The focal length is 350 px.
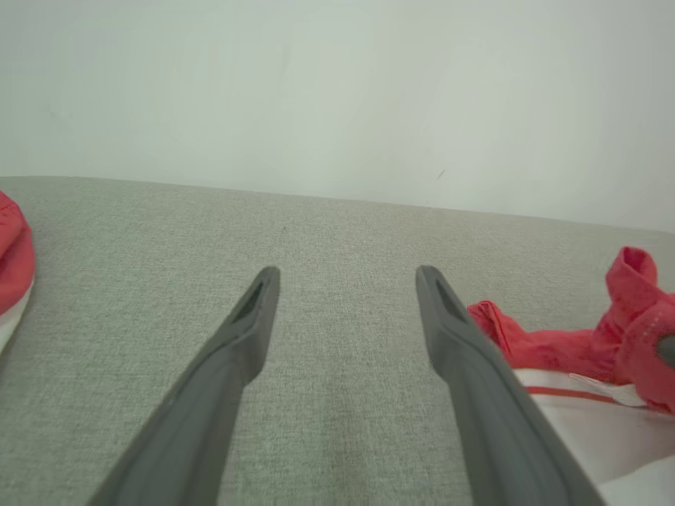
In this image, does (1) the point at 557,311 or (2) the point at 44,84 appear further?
(2) the point at 44,84

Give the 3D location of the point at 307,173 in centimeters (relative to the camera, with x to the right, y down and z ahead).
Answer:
(-4.6, -11.9, 51.5)

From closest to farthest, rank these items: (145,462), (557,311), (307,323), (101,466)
(145,462)
(101,466)
(307,323)
(557,311)

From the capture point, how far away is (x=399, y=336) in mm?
197

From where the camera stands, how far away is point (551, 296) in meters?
0.251

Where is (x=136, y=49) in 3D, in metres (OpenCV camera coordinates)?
(-0.248, -0.251, 0.409)

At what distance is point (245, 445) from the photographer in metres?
0.141

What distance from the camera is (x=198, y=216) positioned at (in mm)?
290

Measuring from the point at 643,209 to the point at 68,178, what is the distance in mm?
886

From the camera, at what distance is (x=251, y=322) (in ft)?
0.269

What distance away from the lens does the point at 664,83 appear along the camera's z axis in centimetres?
49.9

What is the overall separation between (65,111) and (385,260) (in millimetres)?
469

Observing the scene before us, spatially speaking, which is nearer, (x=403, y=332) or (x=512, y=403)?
(x=512, y=403)

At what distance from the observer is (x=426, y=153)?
1.703 ft

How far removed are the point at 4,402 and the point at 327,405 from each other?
0.137 m

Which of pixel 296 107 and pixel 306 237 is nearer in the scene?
pixel 306 237

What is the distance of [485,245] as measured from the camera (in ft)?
1.011

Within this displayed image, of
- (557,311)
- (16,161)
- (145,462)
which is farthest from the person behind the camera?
(16,161)

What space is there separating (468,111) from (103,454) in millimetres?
538

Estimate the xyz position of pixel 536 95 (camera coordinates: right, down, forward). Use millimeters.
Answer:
(291, -231, 489)

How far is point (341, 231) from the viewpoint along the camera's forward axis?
295mm

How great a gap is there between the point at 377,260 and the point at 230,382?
196 millimetres

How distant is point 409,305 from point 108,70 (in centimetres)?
46.7
